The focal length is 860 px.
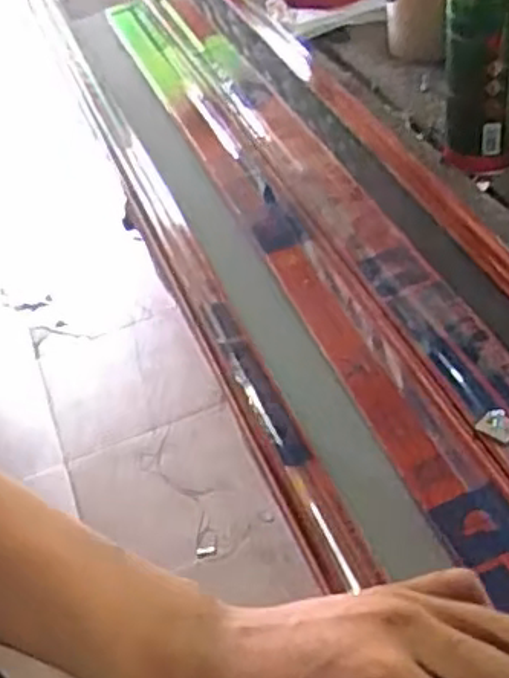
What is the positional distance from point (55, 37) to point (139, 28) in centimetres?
9.6

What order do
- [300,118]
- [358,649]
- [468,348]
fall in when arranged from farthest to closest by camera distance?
[300,118] > [468,348] > [358,649]

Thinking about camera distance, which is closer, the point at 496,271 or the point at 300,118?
the point at 496,271

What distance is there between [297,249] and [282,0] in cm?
49.0

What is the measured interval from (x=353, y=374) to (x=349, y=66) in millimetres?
478

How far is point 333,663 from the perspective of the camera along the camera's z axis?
29.3 centimetres

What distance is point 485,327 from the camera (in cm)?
53.8

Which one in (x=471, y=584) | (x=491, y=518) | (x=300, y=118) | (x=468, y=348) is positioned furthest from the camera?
(x=300, y=118)

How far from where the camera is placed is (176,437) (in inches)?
78.53

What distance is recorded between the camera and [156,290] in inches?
93.10

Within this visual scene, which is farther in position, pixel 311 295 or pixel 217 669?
pixel 311 295

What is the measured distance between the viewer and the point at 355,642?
0.977 ft

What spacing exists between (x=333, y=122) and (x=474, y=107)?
13.9cm

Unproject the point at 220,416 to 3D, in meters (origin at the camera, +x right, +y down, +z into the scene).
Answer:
(-0.075, 0.178, 1.947)

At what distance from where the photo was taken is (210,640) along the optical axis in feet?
1.071

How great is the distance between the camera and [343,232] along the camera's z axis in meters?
0.645

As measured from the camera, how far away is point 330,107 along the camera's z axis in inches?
31.07

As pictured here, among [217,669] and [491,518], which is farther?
[491,518]

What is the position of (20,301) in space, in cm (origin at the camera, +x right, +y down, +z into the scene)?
(-65.8, -10.0, 247.1)

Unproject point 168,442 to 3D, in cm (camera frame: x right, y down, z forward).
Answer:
(-19.9, 24.4, 200.8)

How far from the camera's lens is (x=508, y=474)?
45.2 cm

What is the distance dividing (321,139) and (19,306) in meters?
1.847

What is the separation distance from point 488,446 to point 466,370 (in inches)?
2.53
